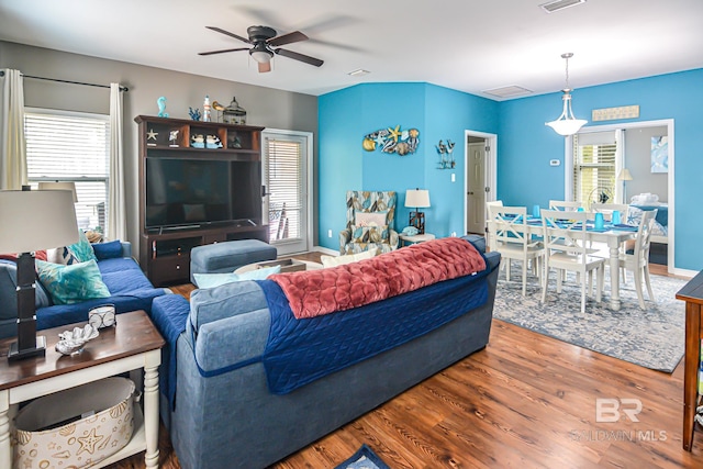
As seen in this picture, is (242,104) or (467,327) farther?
(242,104)

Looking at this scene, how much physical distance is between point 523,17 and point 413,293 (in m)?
2.85

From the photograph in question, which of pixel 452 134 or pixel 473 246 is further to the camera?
pixel 452 134

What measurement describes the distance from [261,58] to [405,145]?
2.64m

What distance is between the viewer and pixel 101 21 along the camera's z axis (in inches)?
140

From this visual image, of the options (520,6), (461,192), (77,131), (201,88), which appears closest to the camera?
(520,6)

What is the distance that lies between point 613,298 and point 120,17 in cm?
516

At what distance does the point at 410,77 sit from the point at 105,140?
3.96 metres

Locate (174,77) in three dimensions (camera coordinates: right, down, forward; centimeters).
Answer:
(-231, -205, 516)

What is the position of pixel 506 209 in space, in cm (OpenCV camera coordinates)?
(174, -28, 443)

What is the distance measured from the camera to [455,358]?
2.70m

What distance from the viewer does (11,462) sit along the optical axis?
1.45m

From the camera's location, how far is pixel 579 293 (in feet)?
14.0

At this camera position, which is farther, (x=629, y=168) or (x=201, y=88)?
(x=629, y=168)

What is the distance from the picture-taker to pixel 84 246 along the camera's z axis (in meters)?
3.46

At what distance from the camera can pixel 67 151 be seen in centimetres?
454

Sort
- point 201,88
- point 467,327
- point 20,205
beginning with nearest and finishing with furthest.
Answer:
1. point 20,205
2. point 467,327
3. point 201,88

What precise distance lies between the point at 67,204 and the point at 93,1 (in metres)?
2.59

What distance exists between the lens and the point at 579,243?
493 centimetres

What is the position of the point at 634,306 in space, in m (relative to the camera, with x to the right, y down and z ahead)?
(2.75, 0.70, 3.85)

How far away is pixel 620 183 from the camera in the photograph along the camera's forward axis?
7.33 meters

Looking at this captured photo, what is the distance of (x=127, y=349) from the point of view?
155cm

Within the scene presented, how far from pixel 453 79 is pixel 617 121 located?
2.45 m
